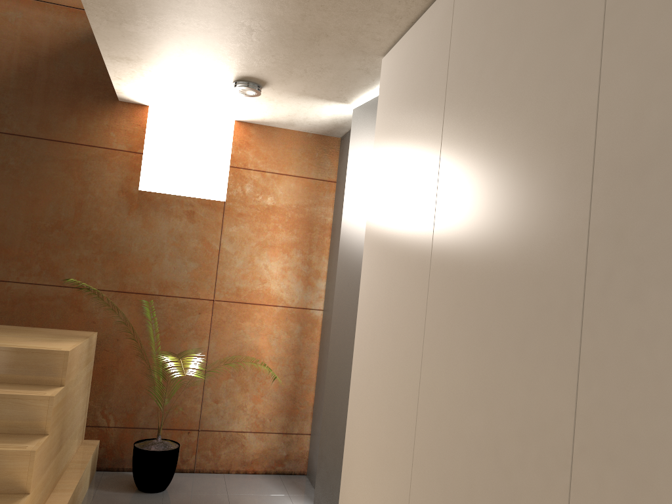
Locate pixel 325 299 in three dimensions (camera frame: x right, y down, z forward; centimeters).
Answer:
(-8, 35, 432)

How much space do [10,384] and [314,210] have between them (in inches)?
89.8

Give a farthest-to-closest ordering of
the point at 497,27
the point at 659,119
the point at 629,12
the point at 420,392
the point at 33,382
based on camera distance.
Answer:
the point at 33,382
the point at 420,392
the point at 497,27
the point at 629,12
the point at 659,119

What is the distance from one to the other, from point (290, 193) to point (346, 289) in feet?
3.92

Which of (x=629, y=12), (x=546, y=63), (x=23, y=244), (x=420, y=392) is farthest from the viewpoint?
(x=23, y=244)

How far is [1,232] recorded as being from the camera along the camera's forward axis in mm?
3826

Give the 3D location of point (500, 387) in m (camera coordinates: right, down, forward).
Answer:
(0.42, 0.35, 1.48)

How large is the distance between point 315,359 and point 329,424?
3.19 ft

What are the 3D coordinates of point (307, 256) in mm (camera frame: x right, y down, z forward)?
(-213, 37, 4335)

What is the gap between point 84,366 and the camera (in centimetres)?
354

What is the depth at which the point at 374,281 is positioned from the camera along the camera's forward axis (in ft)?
8.40

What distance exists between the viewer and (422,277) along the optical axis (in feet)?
6.70

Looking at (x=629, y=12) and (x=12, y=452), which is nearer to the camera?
(x=629, y=12)

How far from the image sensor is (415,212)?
2.18 m

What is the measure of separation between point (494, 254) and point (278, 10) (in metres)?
1.52

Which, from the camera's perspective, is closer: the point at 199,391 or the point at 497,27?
the point at 497,27

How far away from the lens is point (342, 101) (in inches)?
141

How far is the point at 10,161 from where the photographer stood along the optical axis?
12.6ft

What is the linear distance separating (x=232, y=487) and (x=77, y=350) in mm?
1425

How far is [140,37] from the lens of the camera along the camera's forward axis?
9.51ft

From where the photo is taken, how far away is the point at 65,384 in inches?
118

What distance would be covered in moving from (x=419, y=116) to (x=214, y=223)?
7.50 ft

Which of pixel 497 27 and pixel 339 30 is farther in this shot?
pixel 339 30
